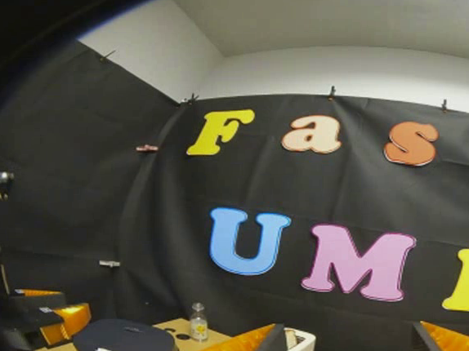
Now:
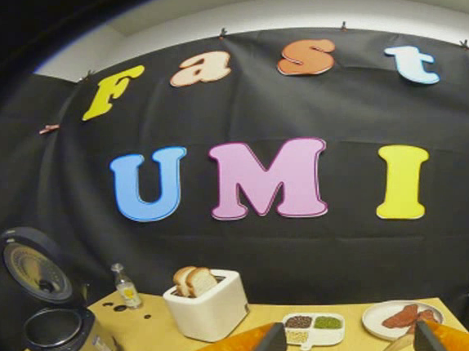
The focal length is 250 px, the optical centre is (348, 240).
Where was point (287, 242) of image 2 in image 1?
[360, 316]
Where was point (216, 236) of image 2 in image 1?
[298, 299]
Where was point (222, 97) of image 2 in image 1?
[331, 174]
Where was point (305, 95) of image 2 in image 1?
[406, 187]
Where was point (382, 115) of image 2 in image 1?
[468, 216]
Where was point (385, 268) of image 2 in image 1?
hidden
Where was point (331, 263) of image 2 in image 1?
[395, 340]
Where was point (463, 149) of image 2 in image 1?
out of view
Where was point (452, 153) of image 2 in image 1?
out of view
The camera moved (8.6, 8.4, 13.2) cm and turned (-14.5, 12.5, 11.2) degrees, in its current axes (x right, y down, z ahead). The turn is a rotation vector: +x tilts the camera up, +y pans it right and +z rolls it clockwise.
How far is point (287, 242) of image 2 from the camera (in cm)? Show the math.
In image 1: (360, 316)
Lens distortion: too large to triangulate
Estimated depth ~ 70.6 cm
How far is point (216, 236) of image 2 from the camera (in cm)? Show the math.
In image 1: (298, 299)
Lens distortion: too large to triangulate
Estimated depth ~ 67.5 cm
